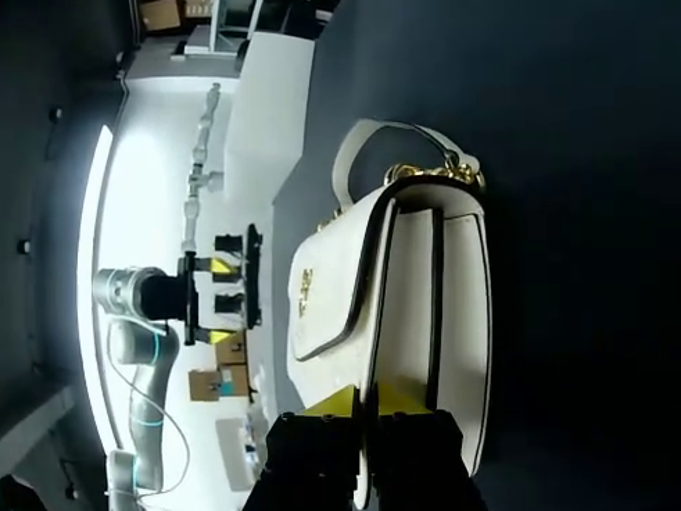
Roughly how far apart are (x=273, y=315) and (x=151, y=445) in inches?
18.80

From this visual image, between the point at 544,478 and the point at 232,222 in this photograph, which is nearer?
the point at 544,478

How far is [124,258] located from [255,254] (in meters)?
1.723

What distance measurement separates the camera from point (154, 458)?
0.487 meters

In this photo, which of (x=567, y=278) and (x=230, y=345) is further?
(x=230, y=345)

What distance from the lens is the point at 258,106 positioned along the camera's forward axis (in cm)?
48.4

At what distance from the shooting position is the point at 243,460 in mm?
2543

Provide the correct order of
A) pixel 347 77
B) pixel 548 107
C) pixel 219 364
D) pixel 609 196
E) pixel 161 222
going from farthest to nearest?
pixel 161 222, pixel 219 364, pixel 347 77, pixel 548 107, pixel 609 196

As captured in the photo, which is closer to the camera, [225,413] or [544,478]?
[544,478]

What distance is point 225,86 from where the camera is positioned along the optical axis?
288.4 centimetres

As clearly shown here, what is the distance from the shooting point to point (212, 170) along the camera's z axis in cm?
291.5

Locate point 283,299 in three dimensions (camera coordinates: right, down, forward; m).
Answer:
(-0.116, 0.088, 0.585)

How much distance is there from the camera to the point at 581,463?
6.1 centimetres

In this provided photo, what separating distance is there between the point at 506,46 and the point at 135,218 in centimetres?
321.9

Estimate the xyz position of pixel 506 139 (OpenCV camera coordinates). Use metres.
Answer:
(0.078, -0.057, 0.117)

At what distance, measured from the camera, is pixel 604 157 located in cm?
7.1

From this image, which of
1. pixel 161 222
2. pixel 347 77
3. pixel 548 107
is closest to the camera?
pixel 548 107

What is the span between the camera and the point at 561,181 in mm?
90

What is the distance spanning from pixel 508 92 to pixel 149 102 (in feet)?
12.363

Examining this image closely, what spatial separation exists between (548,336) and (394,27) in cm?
29.3

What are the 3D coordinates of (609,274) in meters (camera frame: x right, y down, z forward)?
(0.093, 0.005, 0.070)

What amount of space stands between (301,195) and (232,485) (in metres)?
3.565

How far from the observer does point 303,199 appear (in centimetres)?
47.9
